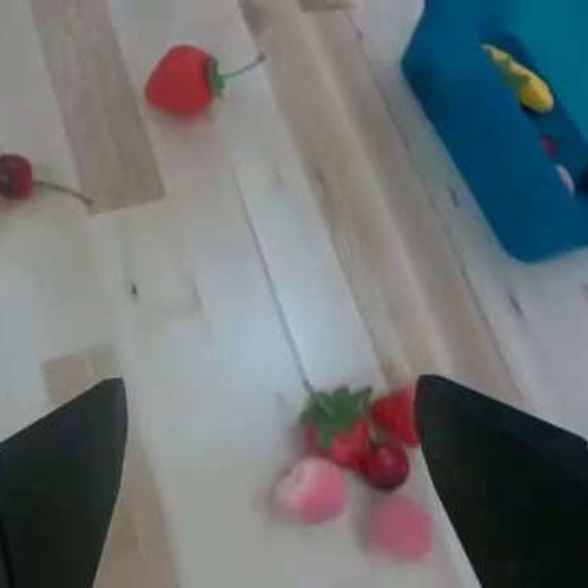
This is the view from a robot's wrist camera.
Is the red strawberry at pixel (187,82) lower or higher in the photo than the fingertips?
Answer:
Higher.
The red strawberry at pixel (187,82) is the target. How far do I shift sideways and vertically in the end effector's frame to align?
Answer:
3.0 cm to the left, 6.6 cm up.
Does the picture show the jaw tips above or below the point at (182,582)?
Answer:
Above.
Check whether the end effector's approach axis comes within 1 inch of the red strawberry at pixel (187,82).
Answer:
No.
